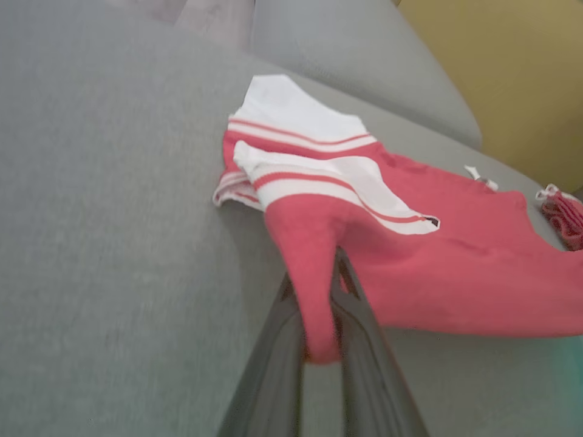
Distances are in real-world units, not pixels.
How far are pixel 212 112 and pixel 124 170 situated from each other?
0.323ft

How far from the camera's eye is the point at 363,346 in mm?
65

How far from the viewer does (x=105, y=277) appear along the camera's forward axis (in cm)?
16.3

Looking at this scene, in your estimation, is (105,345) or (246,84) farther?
(246,84)

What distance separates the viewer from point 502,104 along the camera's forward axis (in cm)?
74.3

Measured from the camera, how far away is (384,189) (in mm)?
267

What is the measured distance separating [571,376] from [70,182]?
46.7cm

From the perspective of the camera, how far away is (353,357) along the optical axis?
6.4 centimetres

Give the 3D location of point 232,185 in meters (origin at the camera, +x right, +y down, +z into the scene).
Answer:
(-0.040, -0.023, 0.211)

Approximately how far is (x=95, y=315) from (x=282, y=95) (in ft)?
0.85

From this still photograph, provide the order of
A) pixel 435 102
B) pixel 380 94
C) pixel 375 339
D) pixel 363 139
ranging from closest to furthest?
pixel 375 339
pixel 363 139
pixel 380 94
pixel 435 102

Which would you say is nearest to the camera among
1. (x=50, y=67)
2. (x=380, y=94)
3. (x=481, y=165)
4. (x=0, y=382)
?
(x=0, y=382)

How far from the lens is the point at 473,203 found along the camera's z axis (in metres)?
0.35

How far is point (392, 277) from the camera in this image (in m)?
0.16

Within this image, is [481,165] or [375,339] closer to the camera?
[375,339]

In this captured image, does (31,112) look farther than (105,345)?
Yes

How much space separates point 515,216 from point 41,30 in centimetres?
54.0

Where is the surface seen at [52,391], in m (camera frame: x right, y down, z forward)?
(-0.106, 0.076, 0.132)

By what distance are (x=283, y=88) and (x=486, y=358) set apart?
32.5 centimetres

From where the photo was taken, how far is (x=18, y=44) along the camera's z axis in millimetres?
240

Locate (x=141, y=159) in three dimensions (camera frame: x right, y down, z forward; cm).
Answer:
(-10.1, -4.0, 21.2)

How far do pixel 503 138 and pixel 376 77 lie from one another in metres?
0.40

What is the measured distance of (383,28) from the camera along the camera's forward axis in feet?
2.62
